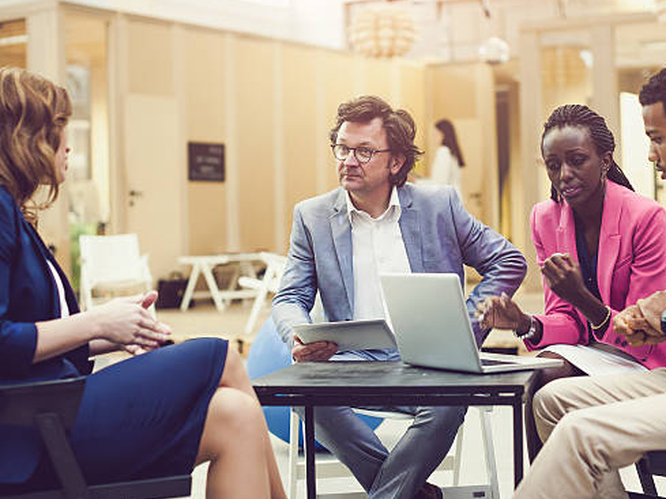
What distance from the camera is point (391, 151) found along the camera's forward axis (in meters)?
3.33

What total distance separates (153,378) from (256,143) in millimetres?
11288

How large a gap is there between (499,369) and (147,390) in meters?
0.82

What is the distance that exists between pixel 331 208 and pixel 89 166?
985 centimetres

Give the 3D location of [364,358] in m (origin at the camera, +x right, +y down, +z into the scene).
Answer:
(0.10, 0.34, 3.22)

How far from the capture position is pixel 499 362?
8.54 feet

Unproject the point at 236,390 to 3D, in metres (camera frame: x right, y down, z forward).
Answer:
(-0.21, 0.31, 2.26)

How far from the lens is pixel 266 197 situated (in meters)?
13.5

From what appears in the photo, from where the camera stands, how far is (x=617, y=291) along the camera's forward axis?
3095 millimetres

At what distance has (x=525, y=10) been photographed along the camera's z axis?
50.4 feet

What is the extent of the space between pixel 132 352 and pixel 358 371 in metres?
0.56

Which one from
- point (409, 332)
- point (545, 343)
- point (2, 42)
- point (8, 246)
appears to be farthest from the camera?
point (2, 42)

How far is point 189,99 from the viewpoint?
12460mm

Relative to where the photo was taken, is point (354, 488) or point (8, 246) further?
point (354, 488)

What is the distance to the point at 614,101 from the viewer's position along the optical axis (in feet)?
38.7

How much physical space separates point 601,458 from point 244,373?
0.79 meters

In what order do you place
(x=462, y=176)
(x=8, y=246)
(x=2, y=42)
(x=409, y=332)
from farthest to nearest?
1. (x=462, y=176)
2. (x=2, y=42)
3. (x=409, y=332)
4. (x=8, y=246)

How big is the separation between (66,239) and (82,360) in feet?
27.3

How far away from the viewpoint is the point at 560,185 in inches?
123

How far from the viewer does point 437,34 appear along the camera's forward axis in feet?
52.8

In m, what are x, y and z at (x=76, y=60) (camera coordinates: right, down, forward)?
(-2.95, -2.18, 12.12)

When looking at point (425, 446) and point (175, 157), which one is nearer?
point (425, 446)
